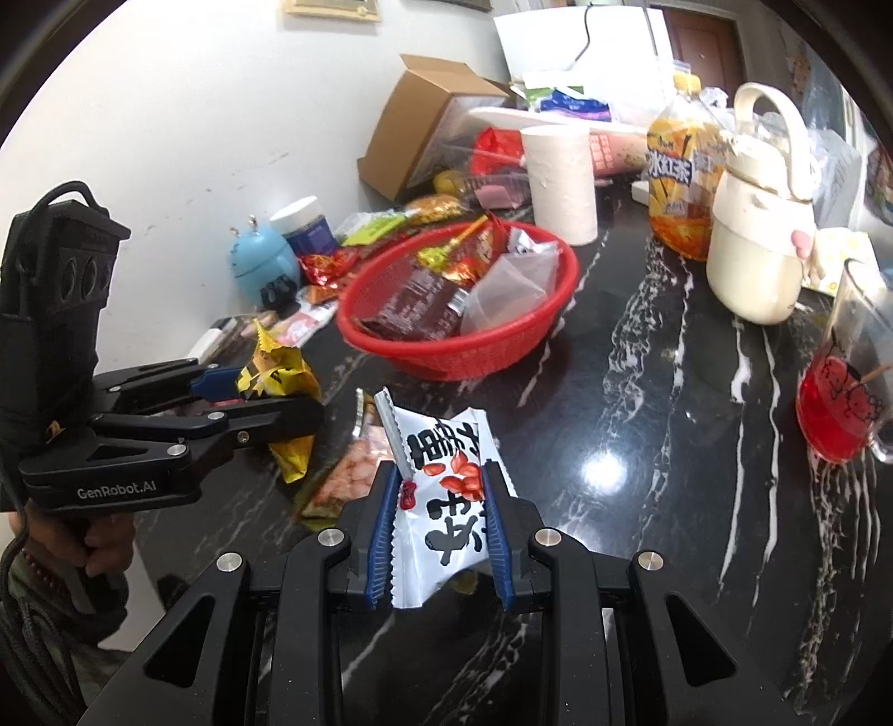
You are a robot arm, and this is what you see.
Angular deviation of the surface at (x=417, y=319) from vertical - 59 deg
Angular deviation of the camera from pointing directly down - 48 deg
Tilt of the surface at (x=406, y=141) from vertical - 1 deg
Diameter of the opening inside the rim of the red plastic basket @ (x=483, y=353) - 161 millimeters
